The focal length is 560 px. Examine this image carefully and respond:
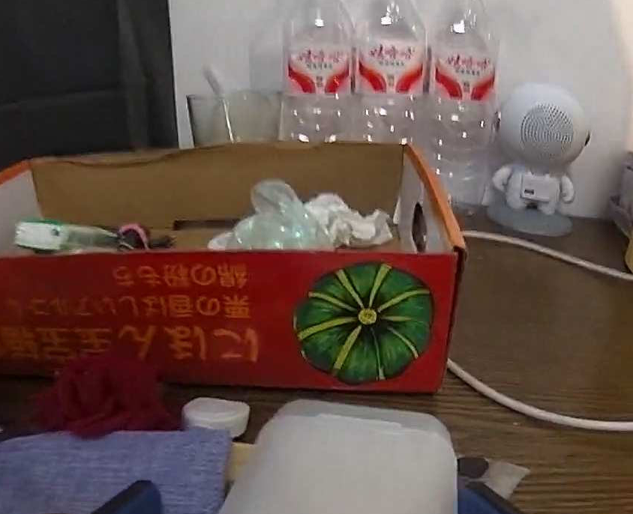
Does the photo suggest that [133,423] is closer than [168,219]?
Yes

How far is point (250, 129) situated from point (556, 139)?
0.899 feet

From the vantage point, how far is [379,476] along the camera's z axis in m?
0.133

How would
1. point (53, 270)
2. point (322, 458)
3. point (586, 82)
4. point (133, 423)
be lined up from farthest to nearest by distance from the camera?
1. point (586, 82)
2. point (53, 270)
3. point (133, 423)
4. point (322, 458)

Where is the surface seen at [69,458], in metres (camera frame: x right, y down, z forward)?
(-0.093, 0.072, 0.183)

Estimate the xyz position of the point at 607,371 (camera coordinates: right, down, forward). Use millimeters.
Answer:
(161, 57, 274)

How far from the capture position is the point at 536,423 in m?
0.234

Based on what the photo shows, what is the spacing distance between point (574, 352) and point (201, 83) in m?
0.425

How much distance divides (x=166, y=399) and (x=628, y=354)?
25.8cm

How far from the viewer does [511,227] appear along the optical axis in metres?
0.480

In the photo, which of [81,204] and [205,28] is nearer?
[81,204]

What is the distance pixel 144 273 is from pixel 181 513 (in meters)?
0.106

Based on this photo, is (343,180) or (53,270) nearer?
(53,270)

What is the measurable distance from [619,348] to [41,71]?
19.39 inches

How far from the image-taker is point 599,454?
0.699ft

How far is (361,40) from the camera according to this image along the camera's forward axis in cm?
46.7

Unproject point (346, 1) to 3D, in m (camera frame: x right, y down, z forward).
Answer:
(0.027, -0.235, 0.471)

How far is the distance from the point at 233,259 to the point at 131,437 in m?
0.081

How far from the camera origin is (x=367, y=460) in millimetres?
146

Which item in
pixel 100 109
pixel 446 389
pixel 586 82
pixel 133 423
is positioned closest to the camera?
pixel 133 423

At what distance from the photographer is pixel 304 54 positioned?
465 millimetres

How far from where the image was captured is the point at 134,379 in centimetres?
21.9

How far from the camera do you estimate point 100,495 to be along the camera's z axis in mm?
168
